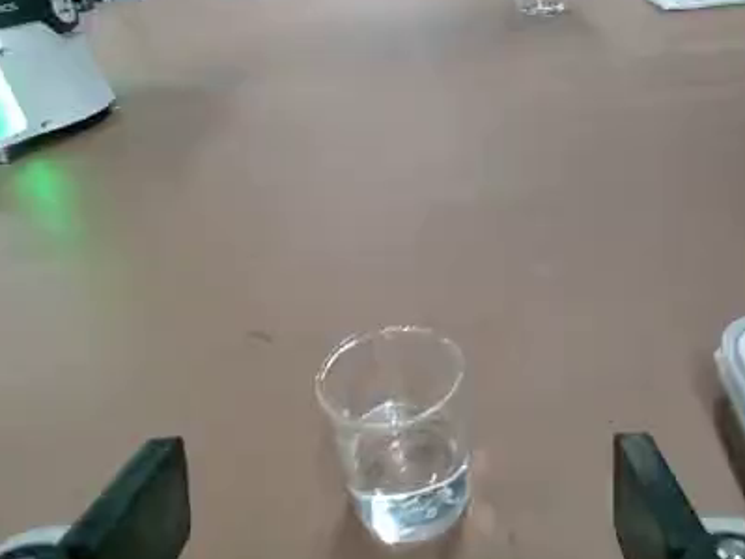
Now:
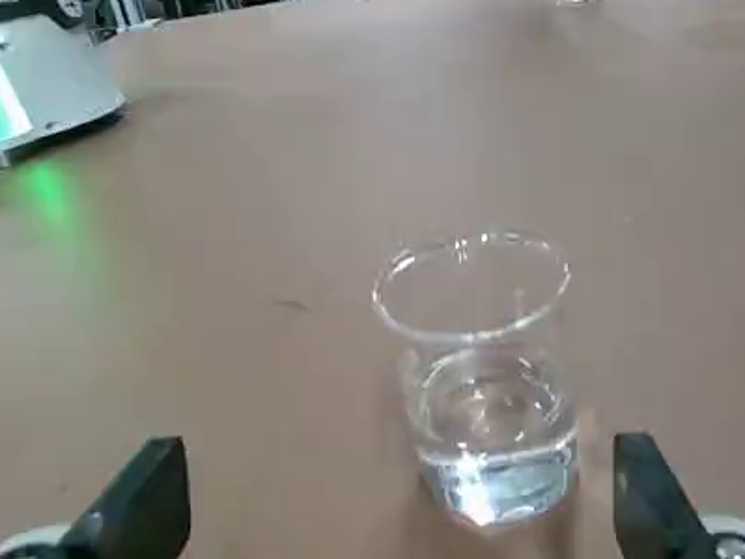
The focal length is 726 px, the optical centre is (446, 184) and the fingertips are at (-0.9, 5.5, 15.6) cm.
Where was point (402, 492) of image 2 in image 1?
[335, 516]
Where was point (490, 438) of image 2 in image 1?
[404, 477]
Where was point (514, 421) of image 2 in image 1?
[425, 464]
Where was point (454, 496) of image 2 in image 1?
[370, 522]
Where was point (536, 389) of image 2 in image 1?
[443, 440]
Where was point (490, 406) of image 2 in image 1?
[407, 451]
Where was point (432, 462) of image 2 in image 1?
[356, 495]
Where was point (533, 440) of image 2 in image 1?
[435, 480]
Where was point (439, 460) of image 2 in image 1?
[361, 495]
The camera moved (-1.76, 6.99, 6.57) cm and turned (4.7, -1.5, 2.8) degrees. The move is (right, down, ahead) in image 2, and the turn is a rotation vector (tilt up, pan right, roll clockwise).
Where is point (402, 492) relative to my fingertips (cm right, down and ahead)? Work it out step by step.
Match in image 1: (335, 516)
Lens distortion: small
With the camera's turn undone = (335, 516) rotated by (-4.7, 1.5, -2.8) degrees = (369, 595)
Shift in y = 595 - 492 = 103 px
Pixels from centre = 595 - 184 = 411 px
Depth = (focal length * move down - pixels from centre * move ahead) / shift = (726 * 6.99 - 411 * 6.57) / 103 = (5074.74 - 2700.27) / 103 = 2374.47 / 103 = 23.1 cm
Right of the camera = (x - centre x) * depth / focal length = (402 - 446) * 23.1 / 726 = -1.4 cm
Down from the camera = (y - centre y) * depth / focal length = (492 - 184) * 23.1 / 726 = 9.8 cm
From the fingertips = (right, down, depth) - fingertips = (-1.4, 9.8, 23.1) - (-0.9, 5.5, 15.6) = (-0.5, 4.3, 7.5) cm
Between the fingers? no
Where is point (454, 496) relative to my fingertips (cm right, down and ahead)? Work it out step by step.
Match in image 1: (370, 522)
Lens distortion: small
With the camera's turn undone = (370, 522) rotated by (-4.7, 1.5, -2.8) degrees = (405, 600)
Shift in y = 600 - 496 = 104 px
Pixels from centre = 600 - 184 = 416 px
Depth = (focal length * move down - pixels from centre * move ahead) / shift = (726 * 6.99 - 416 * 6.57) / 104 = (5074.74 - 2733.12) / 104 = 2341.62 / 104 = 22.5 cm
Right of the camera = (x - centre x) * depth / focal length = (454 - 446) * 22.5 / 726 = 0.2 cm
Down from the camera = (y - centre y) * depth / focal length = (496 - 184) * 22.5 / 726 = 9.7 cm
From the fingertips = (right, down, depth) - fingertips = (0.2, 9.7, 22.5) - (-0.9, 5.5, 15.6) = (1.1, 4.2, 6.9) cm
Between the fingers? no
